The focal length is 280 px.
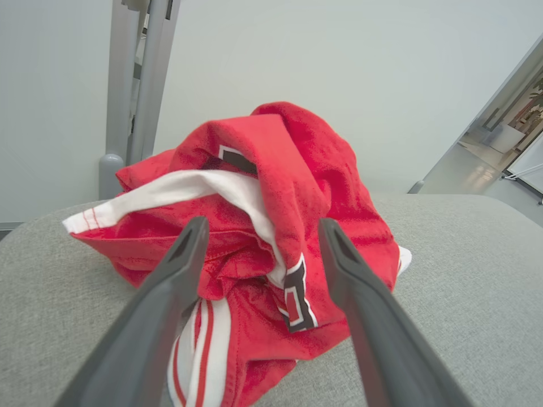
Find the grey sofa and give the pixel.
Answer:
(457, 282)

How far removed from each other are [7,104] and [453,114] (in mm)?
1029

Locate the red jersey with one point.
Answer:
(288, 170)

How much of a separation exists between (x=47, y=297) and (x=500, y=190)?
2890 mm

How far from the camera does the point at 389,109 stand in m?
0.733

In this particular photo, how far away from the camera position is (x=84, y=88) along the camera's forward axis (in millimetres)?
442

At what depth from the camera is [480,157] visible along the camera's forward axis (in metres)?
2.974

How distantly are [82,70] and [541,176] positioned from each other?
10.896 feet

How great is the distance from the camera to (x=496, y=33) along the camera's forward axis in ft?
2.294

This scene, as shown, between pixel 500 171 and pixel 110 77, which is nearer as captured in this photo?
pixel 110 77

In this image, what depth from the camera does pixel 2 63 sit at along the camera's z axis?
0.372 meters

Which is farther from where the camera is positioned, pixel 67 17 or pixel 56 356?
pixel 67 17

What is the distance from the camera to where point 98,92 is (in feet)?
1.493

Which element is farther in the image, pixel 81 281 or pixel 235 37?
pixel 235 37

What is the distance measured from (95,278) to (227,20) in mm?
462

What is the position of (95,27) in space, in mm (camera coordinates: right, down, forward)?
(-257, -258, 400)

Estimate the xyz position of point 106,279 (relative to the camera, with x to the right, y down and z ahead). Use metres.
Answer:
(-0.114, 0.052, 0.180)

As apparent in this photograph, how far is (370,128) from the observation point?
75.0 centimetres

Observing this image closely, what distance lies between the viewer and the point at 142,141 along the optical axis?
534 millimetres
